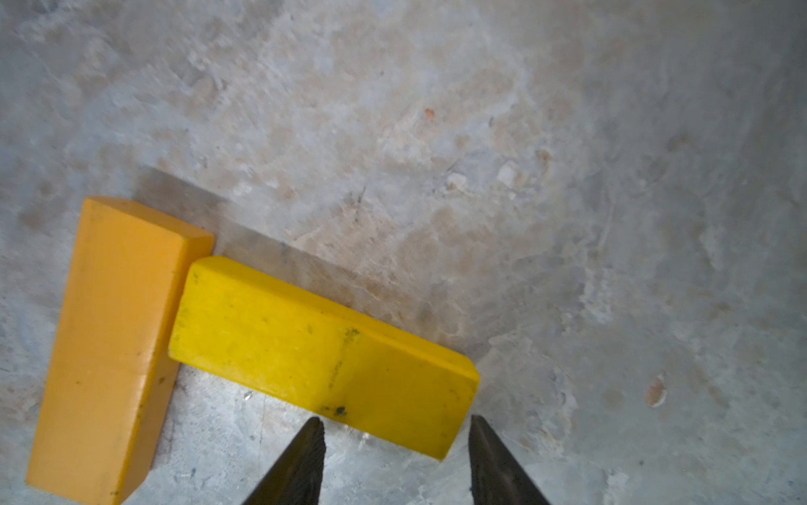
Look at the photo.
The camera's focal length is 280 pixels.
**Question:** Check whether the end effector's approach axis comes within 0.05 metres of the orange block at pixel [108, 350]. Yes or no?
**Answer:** no

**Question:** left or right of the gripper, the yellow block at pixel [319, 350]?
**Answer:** left

